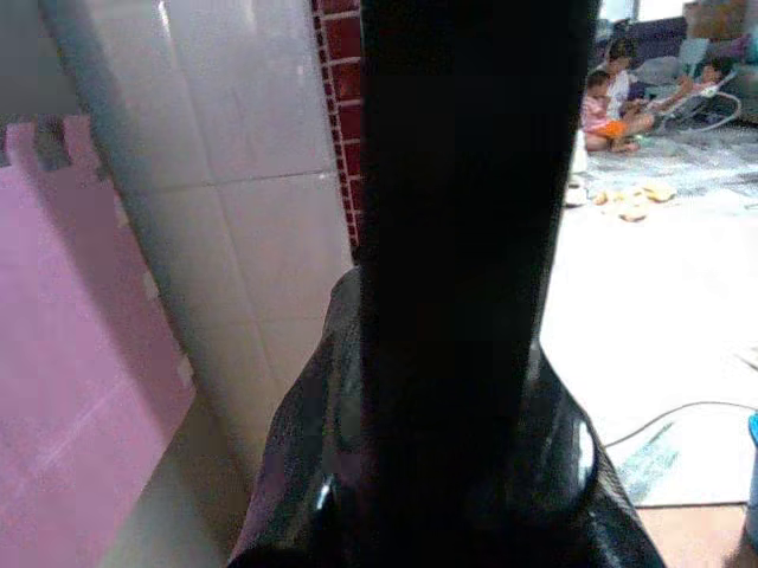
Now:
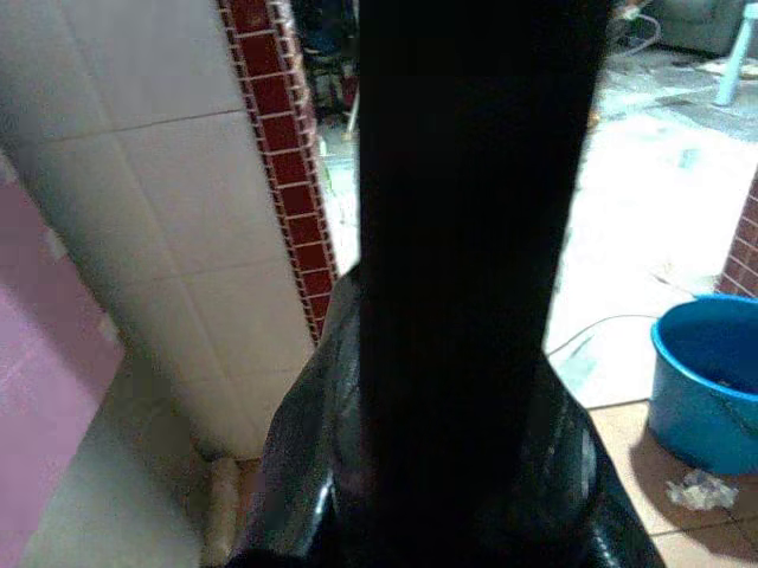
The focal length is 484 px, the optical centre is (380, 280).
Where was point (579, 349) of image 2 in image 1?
[658, 437]
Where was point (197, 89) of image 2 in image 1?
[294, 150]
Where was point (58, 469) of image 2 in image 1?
[127, 506]
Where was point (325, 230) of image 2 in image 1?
hidden
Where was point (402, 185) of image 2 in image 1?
on the gripper
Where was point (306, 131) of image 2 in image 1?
hidden
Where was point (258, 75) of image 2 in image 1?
[351, 139]
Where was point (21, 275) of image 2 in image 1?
[120, 312]
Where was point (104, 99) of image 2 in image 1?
[210, 156]
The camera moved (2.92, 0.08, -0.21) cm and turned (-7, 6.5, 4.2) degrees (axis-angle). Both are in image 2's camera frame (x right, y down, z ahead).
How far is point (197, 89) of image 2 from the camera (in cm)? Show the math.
In image 1: (294, 150)
Lens distortion: small
Without the rotation = (294, 150) rotated by (7, -6.5, -4.2) degrees = (219, 89)
Disparity in x = 219 − 197 = 22 px
Pixels from centre = 219 − 380 = -161 px
Depth = (focal length × move right − pixels from centre × move ahead) / disparity = (484 × 2.92 − (-161) × (-0.21)) / 22 = (1413.28 − 33.81) / 22 = 1379.47 / 22 = 62.7 cm
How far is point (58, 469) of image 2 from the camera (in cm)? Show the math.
In image 1: (127, 506)
Lens distortion: small
Without the rotation = (127, 506) rotated by (7, -6.5, -4.2) degrees = (84, 469)
Disparity in x = 84 − 58 = 26 px
Pixels from centre = 84 − 380 = -296 px
Depth = (focal length × move right − pixels from centre × move ahead) / disparity = (484 × 2.92 − (-296) × (-0.21)) / 26 = (1413.28 − 62.16) / 26 = 1351.12 / 26 = 52.0 cm
